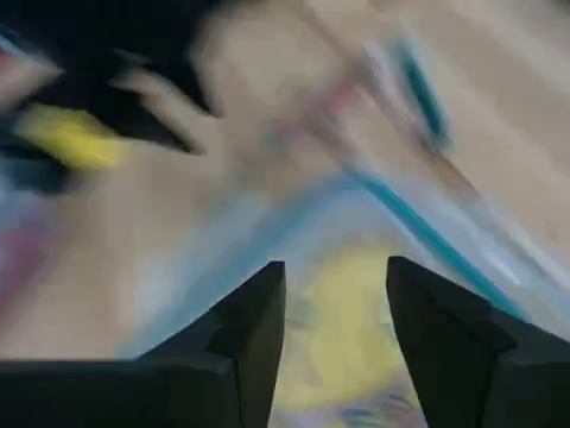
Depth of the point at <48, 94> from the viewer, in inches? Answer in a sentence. It's about 7.6 inches away.
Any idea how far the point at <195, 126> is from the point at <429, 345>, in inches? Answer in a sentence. It's about 13.5 inches.
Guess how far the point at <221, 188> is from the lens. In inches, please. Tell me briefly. 13.1 inches from the camera.
